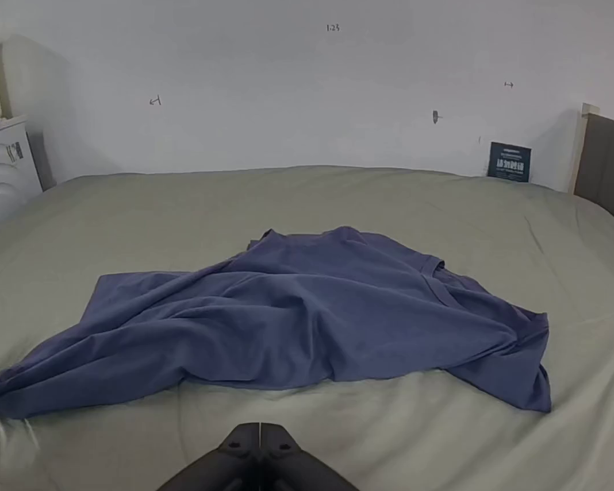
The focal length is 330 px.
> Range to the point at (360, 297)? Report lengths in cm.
about 35.1 centimetres
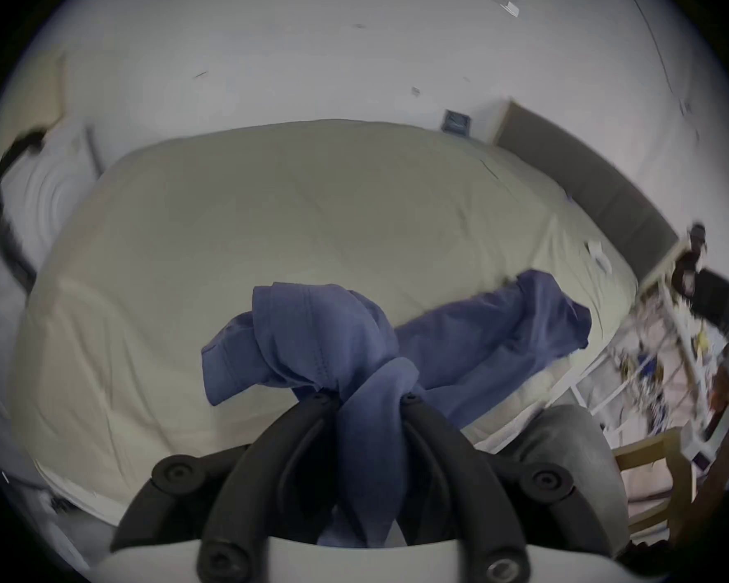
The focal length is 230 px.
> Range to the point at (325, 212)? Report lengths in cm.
about 40.2 centimetres
